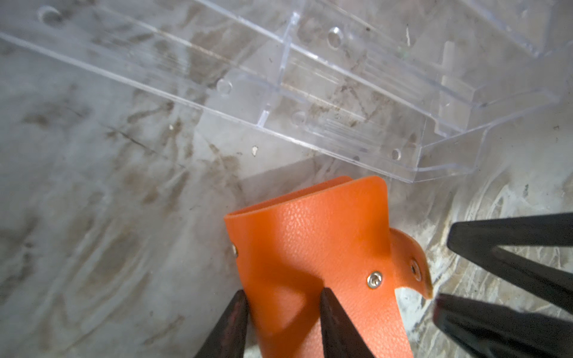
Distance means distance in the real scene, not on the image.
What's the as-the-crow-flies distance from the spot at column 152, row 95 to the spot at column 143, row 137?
1.7 cm
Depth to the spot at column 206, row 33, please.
8.8 cm
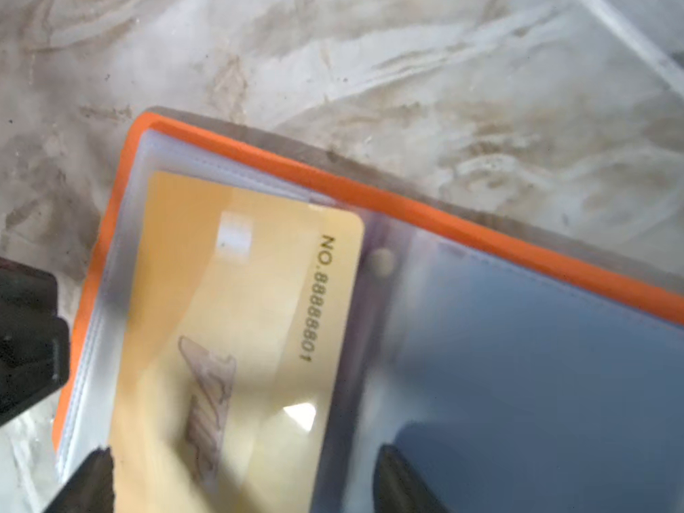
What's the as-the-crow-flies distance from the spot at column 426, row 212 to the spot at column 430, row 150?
1.3 cm
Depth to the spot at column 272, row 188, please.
10.5 cm
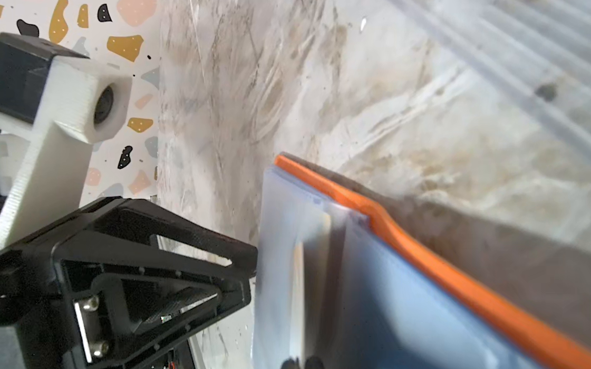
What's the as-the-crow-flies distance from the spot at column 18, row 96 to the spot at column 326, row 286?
14.5 cm
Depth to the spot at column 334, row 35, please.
12.9 cm
